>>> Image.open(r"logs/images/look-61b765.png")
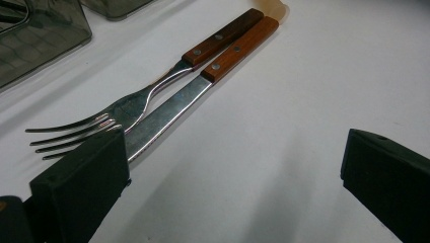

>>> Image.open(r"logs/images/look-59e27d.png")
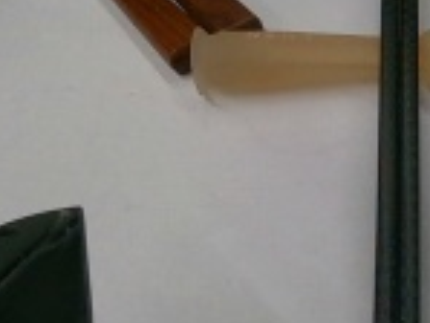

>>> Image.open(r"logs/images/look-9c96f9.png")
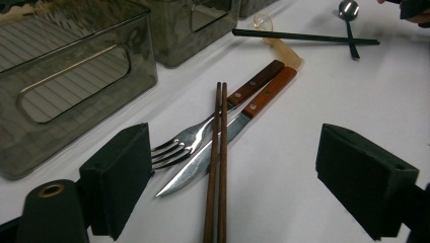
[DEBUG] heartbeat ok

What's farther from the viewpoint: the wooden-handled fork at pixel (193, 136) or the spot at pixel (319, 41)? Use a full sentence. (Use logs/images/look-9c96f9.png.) In terms of distance to the camera, between the wooden-handled fork at pixel (193, 136) and the spot at pixel (319, 41) the larger belongs to the spot at pixel (319, 41).
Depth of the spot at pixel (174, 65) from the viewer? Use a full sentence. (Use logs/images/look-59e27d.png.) The depth of the spot at pixel (174, 65) is 209 mm.
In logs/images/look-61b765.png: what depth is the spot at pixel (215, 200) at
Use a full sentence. The spot at pixel (215, 200) is at a depth of 112 mm.
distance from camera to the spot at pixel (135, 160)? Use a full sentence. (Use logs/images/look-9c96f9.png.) The spot at pixel (135, 160) has a depth from the camera of 82 mm.
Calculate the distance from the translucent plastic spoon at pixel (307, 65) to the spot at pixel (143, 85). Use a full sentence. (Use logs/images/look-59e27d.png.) The 3D distance between the translucent plastic spoon at pixel (307, 65) and the spot at pixel (143, 85) comes to 57 mm.
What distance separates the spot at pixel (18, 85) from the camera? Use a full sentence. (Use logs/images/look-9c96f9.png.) The spot at pixel (18, 85) sits 129 mm from the camera.
